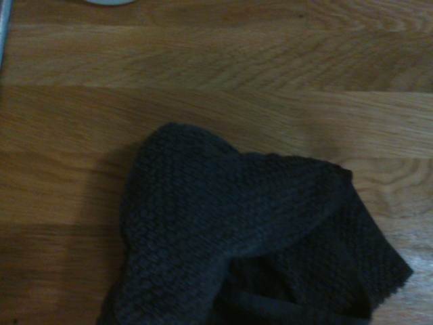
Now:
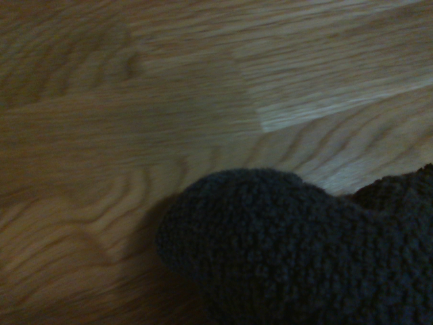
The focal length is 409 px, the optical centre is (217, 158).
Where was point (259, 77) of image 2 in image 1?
out of view
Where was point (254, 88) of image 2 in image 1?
out of view
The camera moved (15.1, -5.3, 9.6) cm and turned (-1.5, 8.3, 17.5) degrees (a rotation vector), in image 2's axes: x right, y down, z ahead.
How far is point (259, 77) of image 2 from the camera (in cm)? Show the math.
In image 1: out of view, so can't triangulate
Estimated depth ≈ 21.8 cm
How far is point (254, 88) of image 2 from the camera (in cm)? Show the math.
In image 1: out of view, so can't triangulate
Estimated depth ≈ 21.7 cm
